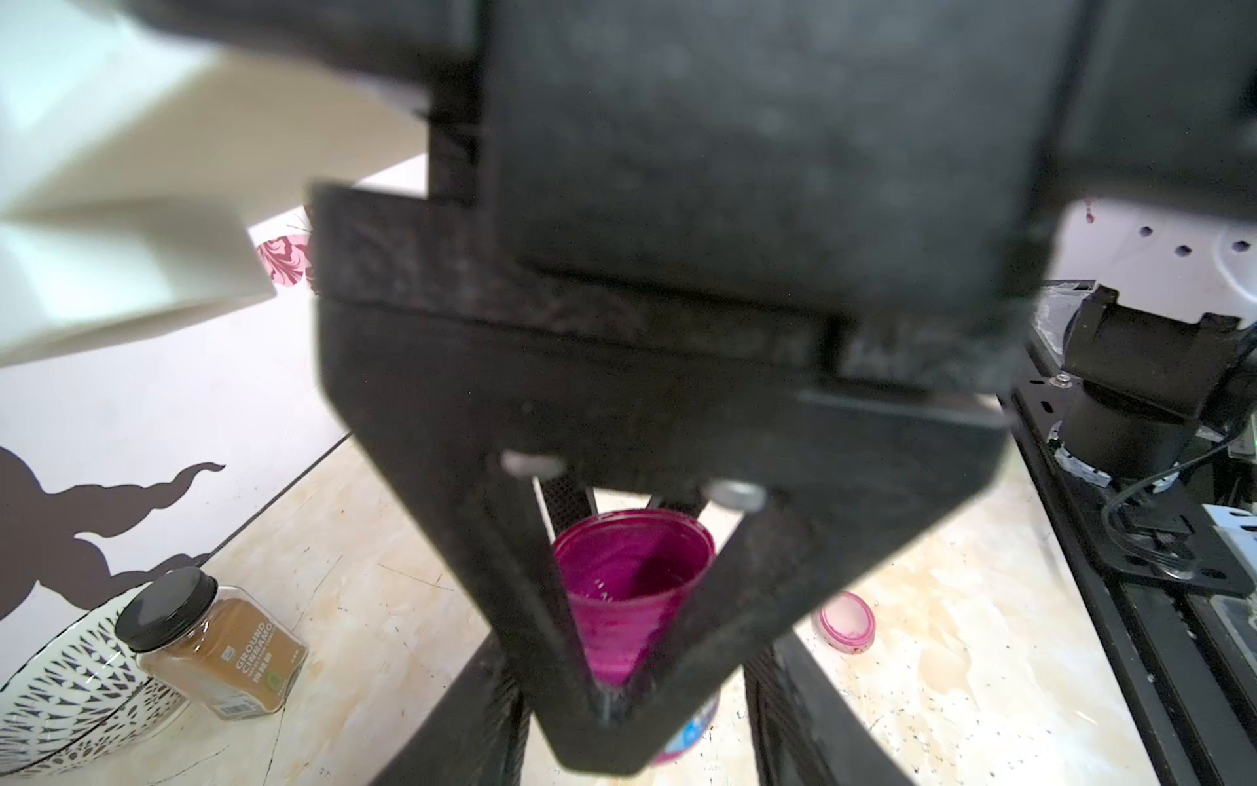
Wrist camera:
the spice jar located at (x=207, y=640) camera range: 26.5 centimetres.
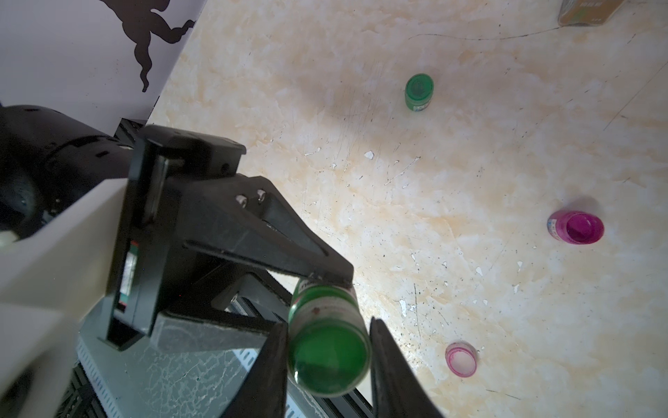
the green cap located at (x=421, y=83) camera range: 29.0 centimetres.
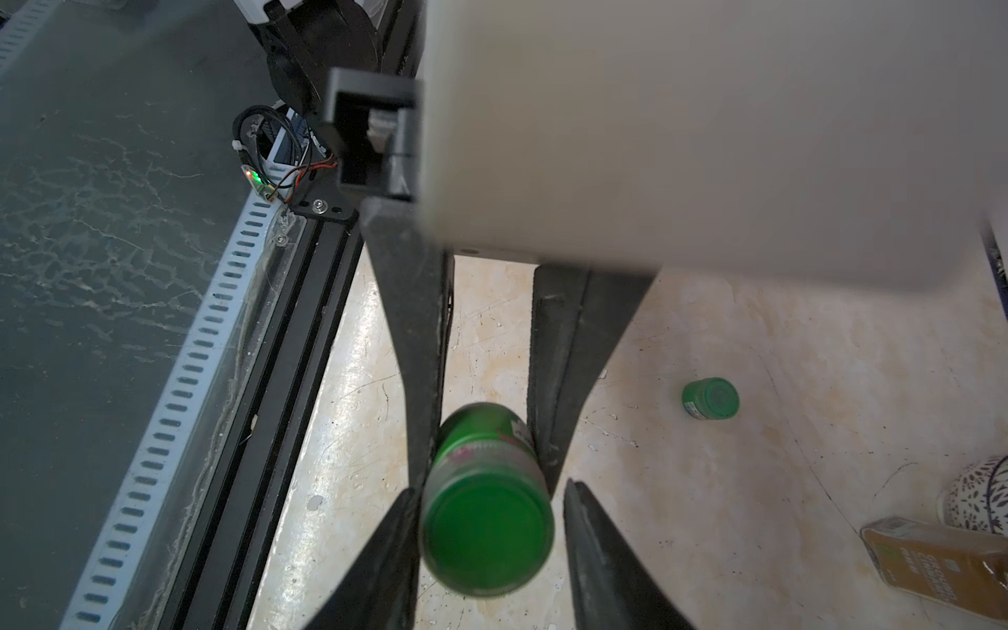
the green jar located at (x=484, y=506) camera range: 8.3 centimetres.
